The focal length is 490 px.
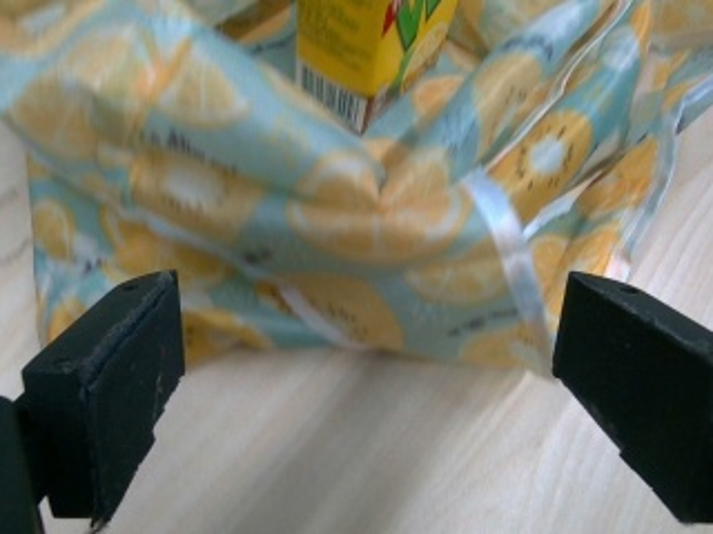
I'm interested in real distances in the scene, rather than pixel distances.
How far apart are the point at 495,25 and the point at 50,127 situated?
196mm

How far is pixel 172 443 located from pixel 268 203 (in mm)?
89

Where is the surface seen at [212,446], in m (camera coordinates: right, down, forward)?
(-0.048, 0.060, 0.158)

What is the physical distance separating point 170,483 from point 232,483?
0.020 m

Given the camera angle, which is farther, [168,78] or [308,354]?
[308,354]

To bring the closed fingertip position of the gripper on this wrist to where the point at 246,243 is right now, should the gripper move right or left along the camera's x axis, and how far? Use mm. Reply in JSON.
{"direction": "left", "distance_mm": 34}

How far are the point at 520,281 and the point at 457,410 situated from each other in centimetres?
6.7

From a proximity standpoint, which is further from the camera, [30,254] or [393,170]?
[30,254]

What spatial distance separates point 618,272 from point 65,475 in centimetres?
18.4

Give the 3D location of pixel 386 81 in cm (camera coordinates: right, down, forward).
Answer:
(1.3, -8.1, 21.1)

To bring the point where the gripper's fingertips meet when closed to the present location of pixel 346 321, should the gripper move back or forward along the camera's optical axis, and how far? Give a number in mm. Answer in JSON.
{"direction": "forward", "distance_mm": 36}

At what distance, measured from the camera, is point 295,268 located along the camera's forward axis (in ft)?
0.453

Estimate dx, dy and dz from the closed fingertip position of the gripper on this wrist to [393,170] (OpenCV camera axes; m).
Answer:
(0.007, -0.033, 0.012)

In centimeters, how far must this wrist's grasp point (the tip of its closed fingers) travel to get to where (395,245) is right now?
1.8

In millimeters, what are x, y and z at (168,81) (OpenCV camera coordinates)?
(-49, -49, 124)

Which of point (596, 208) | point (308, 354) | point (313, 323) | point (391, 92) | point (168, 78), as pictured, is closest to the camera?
point (168, 78)

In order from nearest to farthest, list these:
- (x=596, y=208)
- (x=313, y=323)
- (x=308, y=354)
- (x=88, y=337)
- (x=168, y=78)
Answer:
1. (x=88, y=337)
2. (x=168, y=78)
3. (x=313, y=323)
4. (x=308, y=354)
5. (x=596, y=208)

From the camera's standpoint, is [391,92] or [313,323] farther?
[391,92]

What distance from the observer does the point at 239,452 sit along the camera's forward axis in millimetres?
158

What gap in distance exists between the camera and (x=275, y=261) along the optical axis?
0.452 feet

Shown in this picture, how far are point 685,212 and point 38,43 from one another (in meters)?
0.257

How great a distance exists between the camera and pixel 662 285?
20.5 cm

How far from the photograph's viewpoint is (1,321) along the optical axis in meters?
0.167

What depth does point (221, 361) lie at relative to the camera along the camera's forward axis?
0.559ft

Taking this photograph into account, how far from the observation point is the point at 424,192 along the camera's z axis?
0.126 metres

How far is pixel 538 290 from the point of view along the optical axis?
12.7cm

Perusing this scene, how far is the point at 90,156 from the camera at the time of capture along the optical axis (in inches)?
5.38
